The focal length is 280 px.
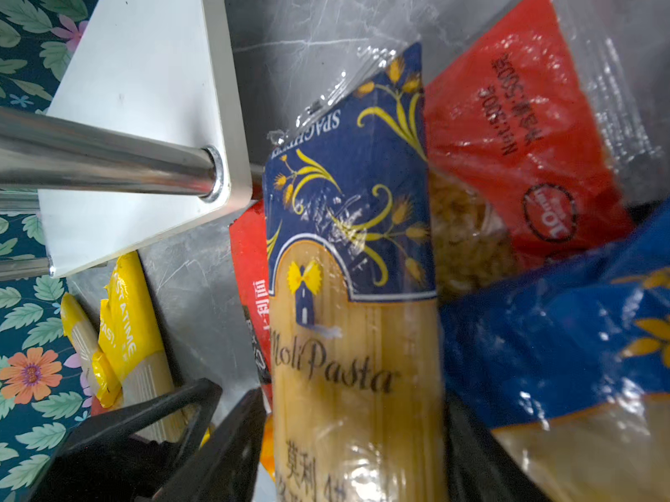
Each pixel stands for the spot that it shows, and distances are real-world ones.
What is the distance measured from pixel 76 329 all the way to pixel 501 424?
673 mm

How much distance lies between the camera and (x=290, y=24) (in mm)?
199

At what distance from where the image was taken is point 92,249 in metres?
0.315

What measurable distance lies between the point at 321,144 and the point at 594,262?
9.4 cm

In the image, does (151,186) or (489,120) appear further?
(151,186)

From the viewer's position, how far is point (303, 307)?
0.333 feet

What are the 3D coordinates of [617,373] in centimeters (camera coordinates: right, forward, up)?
(7.3, 7.0, -3.0)

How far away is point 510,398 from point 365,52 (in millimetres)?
178

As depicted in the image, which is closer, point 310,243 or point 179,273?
point 310,243

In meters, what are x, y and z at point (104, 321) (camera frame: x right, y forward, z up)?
(-0.360, 0.461, -0.103)

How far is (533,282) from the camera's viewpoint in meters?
0.088

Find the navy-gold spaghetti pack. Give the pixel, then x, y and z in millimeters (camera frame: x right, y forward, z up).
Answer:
[353, 304], at (6, 88, -15)

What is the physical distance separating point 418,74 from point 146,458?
22.3 cm

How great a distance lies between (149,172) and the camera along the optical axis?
5.26 inches

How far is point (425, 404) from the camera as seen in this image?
3.07 inches

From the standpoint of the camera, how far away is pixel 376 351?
3.23 inches

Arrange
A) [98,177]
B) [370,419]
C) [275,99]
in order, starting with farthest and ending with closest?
[275,99] > [98,177] > [370,419]

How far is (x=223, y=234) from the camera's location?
27.7cm
